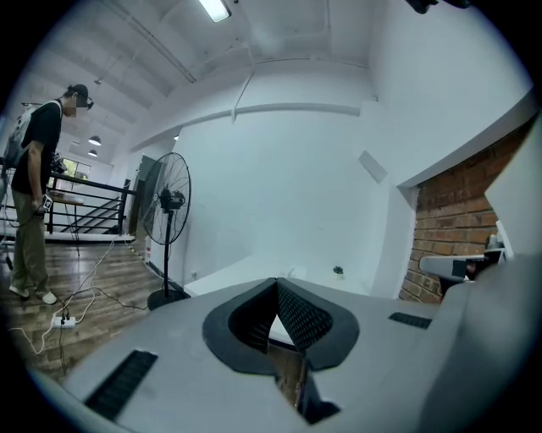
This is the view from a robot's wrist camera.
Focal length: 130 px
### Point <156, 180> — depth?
1539 mm

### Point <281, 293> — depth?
87 mm

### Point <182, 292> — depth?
1116 mm

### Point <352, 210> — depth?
778 mm

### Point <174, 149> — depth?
1416 mm

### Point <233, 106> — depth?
1093 mm

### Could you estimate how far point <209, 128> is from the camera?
1229 mm

